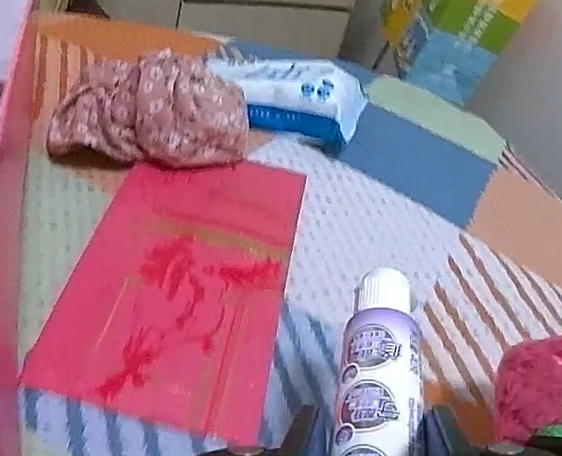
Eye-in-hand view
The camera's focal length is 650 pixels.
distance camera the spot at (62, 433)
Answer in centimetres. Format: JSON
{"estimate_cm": 20.5}
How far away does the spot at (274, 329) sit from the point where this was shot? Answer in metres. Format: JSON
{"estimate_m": 0.265}
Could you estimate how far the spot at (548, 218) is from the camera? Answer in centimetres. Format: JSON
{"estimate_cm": 41.8}
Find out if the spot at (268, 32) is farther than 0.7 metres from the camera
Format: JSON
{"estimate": true}
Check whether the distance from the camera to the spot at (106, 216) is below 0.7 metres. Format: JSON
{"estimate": true}
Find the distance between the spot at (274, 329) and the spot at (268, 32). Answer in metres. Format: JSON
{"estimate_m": 0.998}
